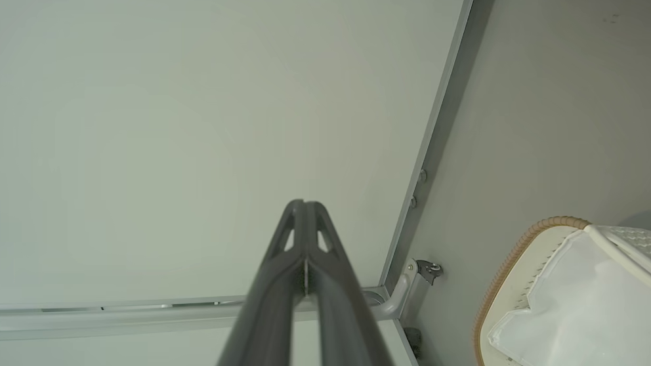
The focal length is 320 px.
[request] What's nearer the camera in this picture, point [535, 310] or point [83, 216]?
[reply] point [535, 310]
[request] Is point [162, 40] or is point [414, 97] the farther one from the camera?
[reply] point [414, 97]
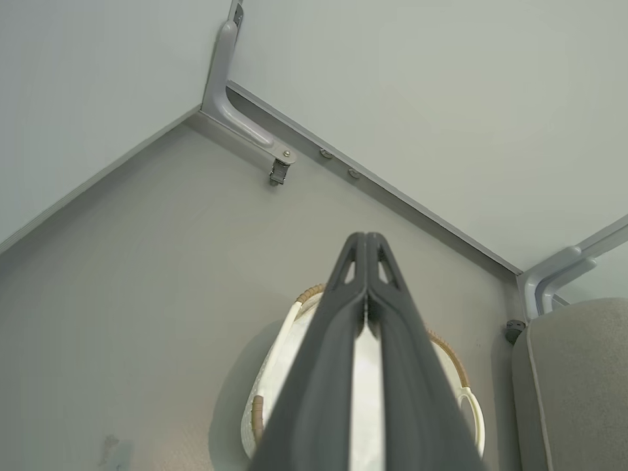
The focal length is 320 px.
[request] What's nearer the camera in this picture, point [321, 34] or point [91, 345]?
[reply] point [91, 345]
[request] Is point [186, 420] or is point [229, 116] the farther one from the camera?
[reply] point [229, 116]
